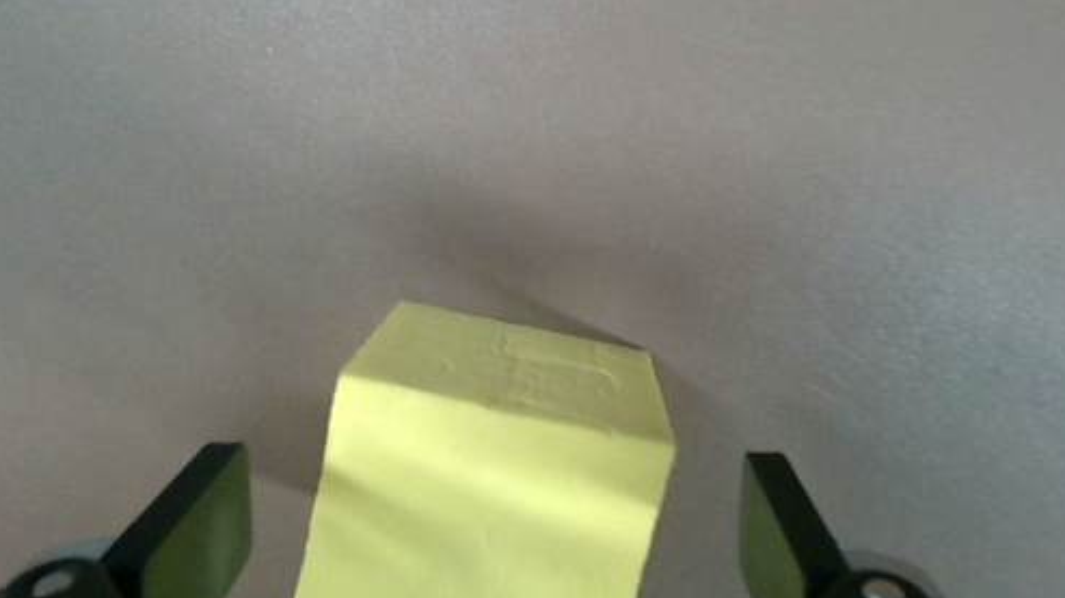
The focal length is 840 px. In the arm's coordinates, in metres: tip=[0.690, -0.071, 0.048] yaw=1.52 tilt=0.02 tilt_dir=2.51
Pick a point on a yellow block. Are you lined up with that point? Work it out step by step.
Yellow block: pixel (482, 514)
Where the gripper would land: (496, 494)
Gap right in the image ≈ -0.003 m
Gap up in the image ≈ -0.001 m
Image right, in the arm's axes = (cos(yaw), sin(yaw)) = (cos(1.52), sin(1.52)) = (0.051, 0.999)
Image up, in the arm's axes = (-sin(yaw), cos(yaw)) = (-0.999, 0.051)
Move = gap right * image right + gap up * image up = -0.003 * (0.051, 0.999) + (-0.001) * (-0.999, 0.051) = (0.001, -0.003) m
Target = tip + move = (0.690, -0.071) + (0.001, -0.003) = (0.691, -0.074) m
Length of the move = sqrt(0.001^2 + (-0.003)^2) = 0.003 m
Lined up (within 0.02 m)? 0.003 < 0.02, so yes
